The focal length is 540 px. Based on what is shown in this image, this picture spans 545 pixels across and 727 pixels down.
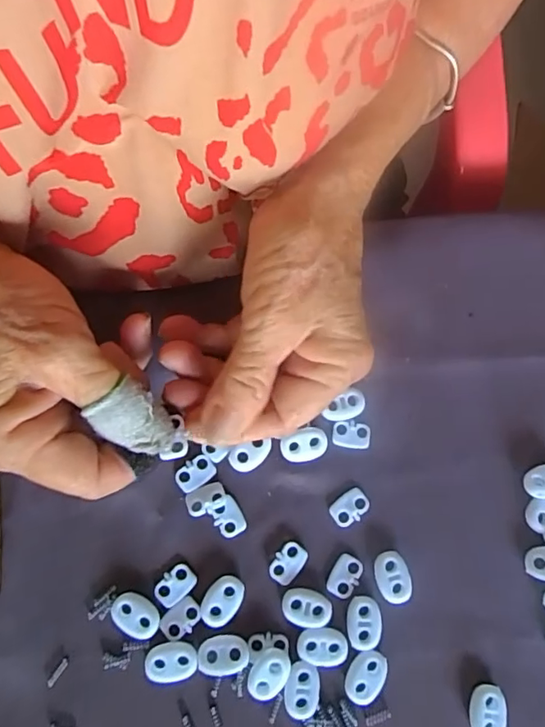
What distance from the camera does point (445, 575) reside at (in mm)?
251

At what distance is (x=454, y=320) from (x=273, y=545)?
147 mm

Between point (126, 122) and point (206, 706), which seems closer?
point (126, 122)

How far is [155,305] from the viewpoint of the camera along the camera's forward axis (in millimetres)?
269

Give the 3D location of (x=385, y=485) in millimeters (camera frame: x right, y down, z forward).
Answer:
(55, 59, 260)

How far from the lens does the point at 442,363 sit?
275mm

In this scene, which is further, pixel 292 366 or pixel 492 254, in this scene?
pixel 492 254

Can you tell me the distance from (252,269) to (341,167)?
0.054 meters

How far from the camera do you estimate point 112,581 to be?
245 mm

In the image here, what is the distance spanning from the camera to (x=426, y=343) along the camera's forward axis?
10.92 inches

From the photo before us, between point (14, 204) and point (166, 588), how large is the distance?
177 mm

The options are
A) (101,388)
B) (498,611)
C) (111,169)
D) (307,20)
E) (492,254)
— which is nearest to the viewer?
(307,20)

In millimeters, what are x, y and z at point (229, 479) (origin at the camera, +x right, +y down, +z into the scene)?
(-20, 55, 257)

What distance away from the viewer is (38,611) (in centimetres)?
23.8

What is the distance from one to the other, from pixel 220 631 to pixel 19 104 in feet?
0.731

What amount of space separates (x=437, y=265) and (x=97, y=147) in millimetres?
179

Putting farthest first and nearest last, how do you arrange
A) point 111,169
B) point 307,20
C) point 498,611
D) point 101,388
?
1. point 498,611
2. point 111,169
3. point 101,388
4. point 307,20

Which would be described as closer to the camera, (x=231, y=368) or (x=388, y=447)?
(x=231, y=368)

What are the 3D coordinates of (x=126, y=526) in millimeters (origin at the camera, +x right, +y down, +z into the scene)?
(-68, 76, 250)

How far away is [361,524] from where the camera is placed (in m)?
0.255

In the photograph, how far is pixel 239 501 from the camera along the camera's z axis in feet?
0.838

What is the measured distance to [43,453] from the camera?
0.199 meters

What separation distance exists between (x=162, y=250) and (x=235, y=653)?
0.185 meters
